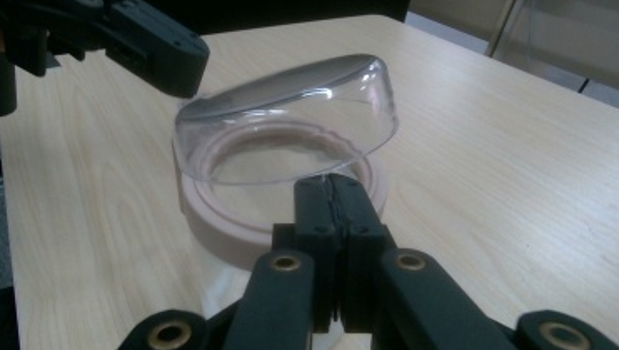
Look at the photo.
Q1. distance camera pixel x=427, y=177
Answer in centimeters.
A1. Maybe 30.0cm.

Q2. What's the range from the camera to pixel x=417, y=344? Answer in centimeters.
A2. Its depth is about 5.2cm.

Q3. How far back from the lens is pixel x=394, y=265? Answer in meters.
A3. The camera is 0.066m from pixel x=394, y=265.

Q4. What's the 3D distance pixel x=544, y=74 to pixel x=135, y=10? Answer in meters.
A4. About 1.732m, straight-line.

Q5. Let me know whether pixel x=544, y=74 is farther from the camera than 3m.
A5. no

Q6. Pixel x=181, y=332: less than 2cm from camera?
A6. no

